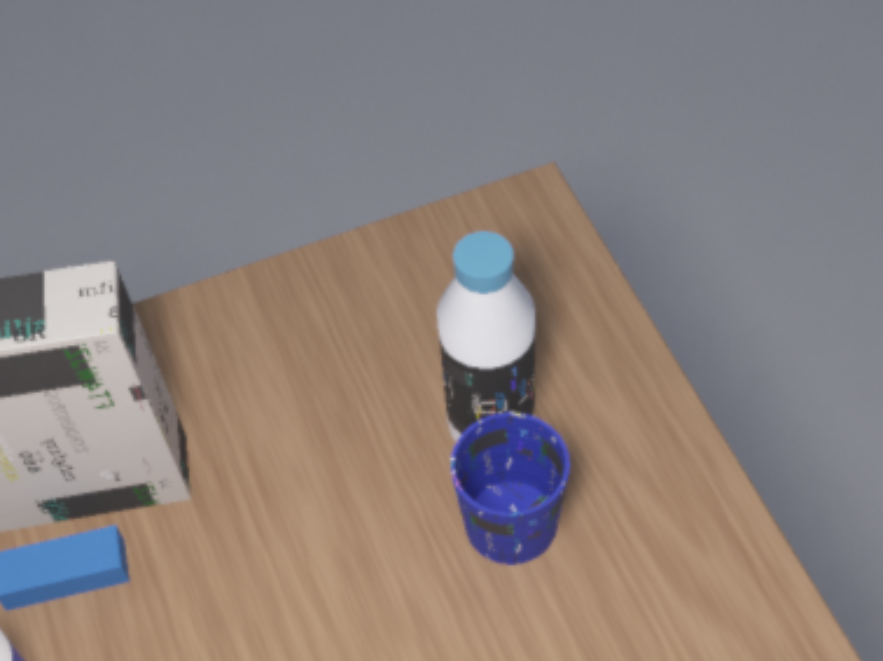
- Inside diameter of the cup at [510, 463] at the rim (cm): 5.9
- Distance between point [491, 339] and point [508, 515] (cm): 9.1
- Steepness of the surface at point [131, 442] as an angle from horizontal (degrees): 90
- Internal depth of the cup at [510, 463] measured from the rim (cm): 6.5
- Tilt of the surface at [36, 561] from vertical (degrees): 90
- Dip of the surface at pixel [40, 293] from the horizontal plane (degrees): 0
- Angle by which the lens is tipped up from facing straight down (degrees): 36
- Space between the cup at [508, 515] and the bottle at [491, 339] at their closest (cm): 1.3
